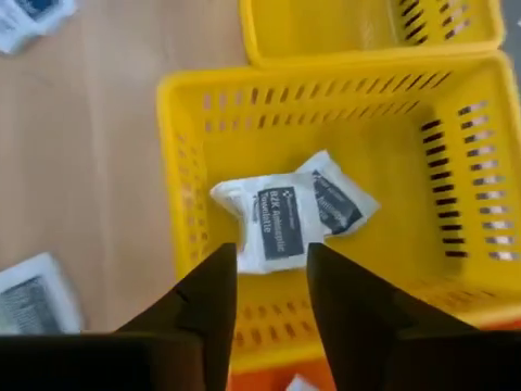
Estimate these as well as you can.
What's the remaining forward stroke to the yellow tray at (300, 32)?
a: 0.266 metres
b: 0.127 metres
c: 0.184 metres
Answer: b
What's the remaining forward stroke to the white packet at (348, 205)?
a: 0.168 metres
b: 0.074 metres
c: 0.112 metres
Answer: b
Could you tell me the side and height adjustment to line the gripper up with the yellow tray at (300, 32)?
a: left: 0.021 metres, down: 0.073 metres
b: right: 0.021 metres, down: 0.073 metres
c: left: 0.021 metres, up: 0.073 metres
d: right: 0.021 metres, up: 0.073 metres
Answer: d
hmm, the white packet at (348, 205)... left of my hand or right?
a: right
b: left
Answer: a
